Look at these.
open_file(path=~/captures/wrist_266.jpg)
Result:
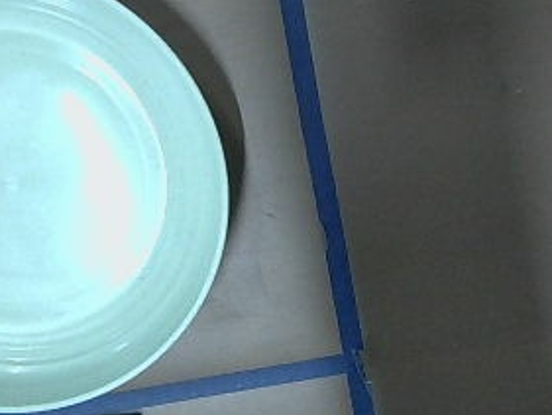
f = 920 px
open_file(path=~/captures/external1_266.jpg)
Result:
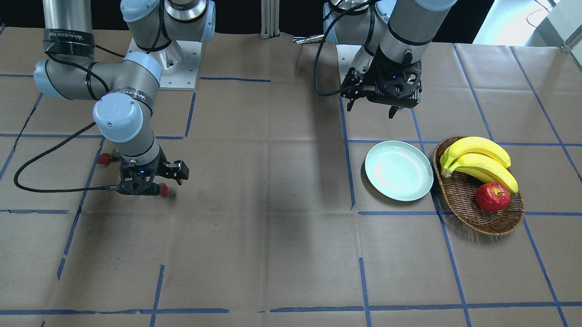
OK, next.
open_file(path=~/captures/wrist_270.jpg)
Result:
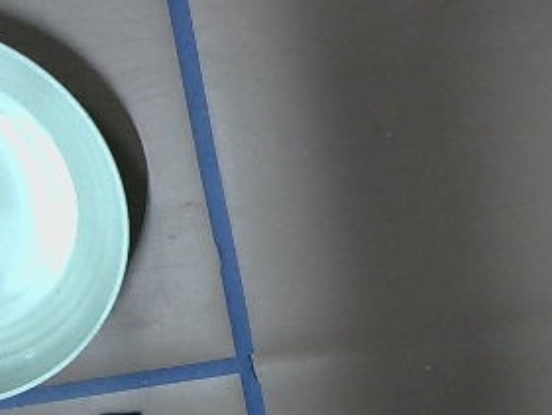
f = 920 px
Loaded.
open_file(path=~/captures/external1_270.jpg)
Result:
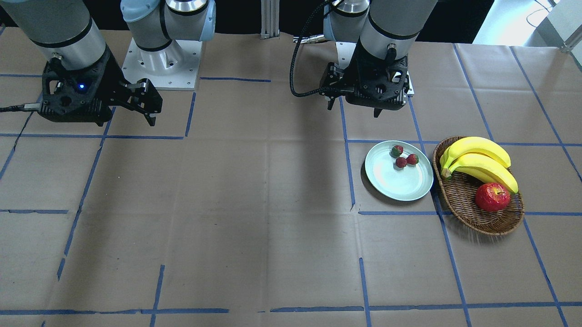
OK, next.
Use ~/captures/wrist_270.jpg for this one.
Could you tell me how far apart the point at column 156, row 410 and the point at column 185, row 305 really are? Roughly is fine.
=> 7 centimetres.
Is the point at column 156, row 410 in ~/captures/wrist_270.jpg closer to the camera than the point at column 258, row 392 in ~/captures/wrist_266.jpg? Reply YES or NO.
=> NO.
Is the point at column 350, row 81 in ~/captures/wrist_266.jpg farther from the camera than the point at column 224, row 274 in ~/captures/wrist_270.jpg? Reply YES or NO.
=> NO.
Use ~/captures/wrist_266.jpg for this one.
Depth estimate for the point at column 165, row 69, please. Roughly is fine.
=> 39 centimetres.
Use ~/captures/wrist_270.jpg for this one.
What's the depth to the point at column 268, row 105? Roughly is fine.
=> 46 centimetres.
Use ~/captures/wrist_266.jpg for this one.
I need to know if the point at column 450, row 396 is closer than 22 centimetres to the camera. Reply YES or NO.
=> NO.
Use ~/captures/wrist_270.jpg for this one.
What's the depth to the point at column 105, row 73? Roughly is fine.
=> 45 centimetres.
